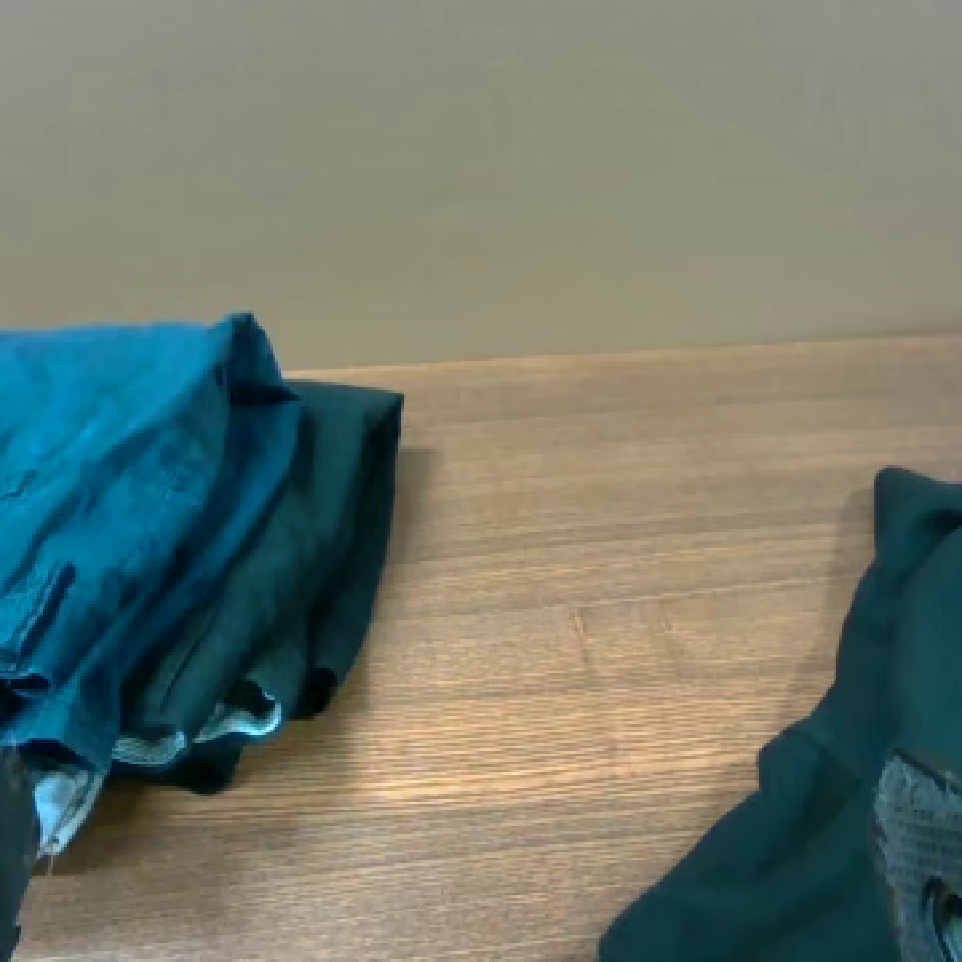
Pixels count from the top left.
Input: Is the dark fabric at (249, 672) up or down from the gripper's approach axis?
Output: down
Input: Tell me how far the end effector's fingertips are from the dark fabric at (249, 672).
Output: 0.201 metres
